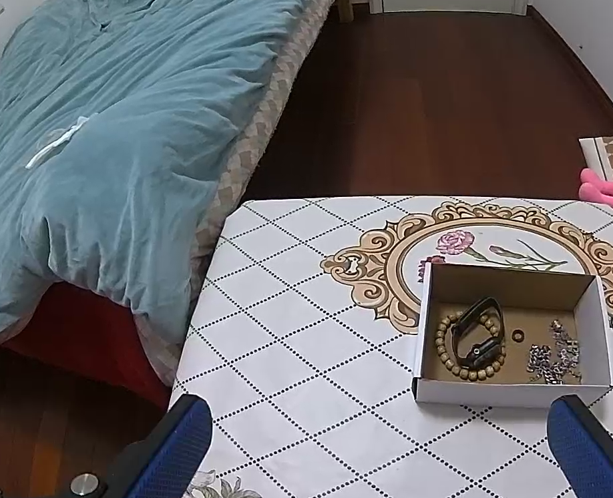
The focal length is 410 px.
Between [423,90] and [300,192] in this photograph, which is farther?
[423,90]

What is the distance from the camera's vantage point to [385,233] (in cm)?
50.5

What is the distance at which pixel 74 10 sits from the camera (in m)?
1.445

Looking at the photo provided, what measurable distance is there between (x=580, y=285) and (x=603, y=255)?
121mm

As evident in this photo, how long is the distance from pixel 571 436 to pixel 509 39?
2.227m

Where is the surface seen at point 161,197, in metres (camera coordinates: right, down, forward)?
(-0.178, -0.064, 0.476)

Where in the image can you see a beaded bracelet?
(442, 349)

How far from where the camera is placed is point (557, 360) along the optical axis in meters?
0.352

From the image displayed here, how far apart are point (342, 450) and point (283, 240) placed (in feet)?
0.900

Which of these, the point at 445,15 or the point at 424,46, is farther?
the point at 445,15

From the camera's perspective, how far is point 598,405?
0.312 metres

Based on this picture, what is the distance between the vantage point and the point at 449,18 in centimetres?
197.6

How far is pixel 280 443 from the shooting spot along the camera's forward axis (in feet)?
1.218

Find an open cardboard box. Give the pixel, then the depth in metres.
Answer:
(509, 394), 0.308 metres

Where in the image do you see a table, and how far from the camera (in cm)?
(346, 465), 34.5 cm

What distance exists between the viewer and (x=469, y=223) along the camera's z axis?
487 millimetres

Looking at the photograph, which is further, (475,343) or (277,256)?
(277,256)

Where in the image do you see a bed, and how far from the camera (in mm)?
(86, 145), 480 mm

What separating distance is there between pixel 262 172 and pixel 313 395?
1049 mm

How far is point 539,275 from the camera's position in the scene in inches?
13.80

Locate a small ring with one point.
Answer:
(518, 336)

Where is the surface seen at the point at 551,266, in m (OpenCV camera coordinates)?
(0.287, 0.018, 0.422)

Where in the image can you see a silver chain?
[562,360]
